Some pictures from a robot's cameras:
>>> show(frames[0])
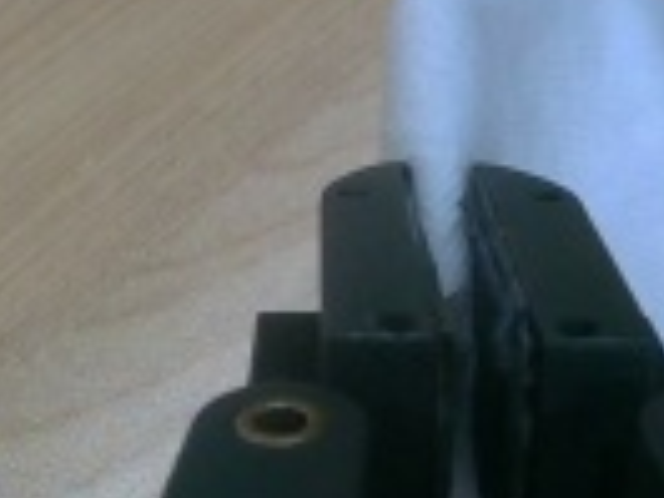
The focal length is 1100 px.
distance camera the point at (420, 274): 9.4 cm.
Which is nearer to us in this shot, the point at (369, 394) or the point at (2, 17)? The point at (369, 394).
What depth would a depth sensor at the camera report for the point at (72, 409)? 13.6 cm.
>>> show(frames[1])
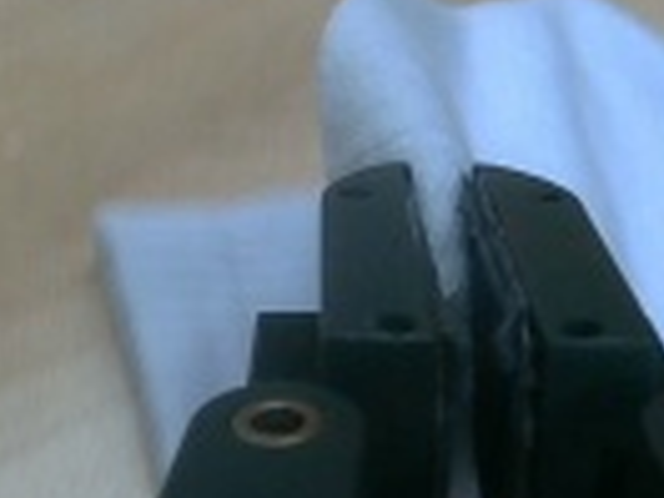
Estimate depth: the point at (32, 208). 17.9 cm.
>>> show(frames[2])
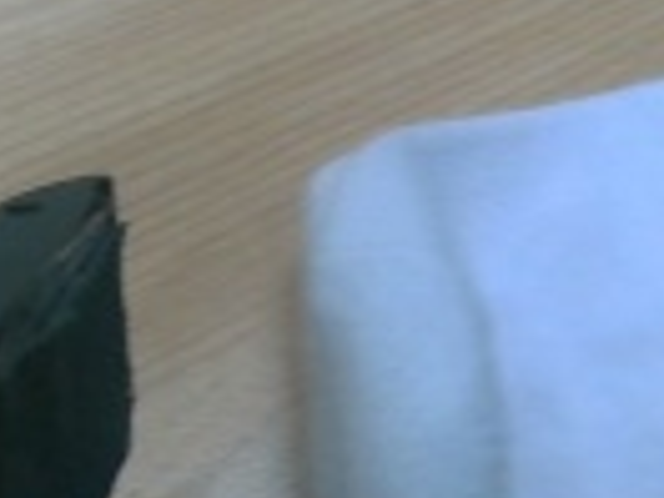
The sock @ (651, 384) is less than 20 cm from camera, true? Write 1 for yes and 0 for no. 1
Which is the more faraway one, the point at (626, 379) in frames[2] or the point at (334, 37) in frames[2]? The point at (334, 37) in frames[2].
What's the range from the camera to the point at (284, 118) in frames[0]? 15.8 cm.
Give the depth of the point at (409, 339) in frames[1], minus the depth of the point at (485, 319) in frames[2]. -4.2 cm.
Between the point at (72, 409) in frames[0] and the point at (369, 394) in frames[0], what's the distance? 6.3 cm.
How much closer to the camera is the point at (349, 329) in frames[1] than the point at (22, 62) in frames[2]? 8.3 cm.
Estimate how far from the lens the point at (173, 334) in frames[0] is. 14.1 cm.
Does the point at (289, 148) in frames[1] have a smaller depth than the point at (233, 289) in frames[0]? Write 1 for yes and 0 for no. 0
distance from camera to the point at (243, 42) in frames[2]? 17.3 cm.
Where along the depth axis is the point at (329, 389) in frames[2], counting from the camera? 12.2 cm.
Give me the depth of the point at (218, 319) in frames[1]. 16.8 cm.
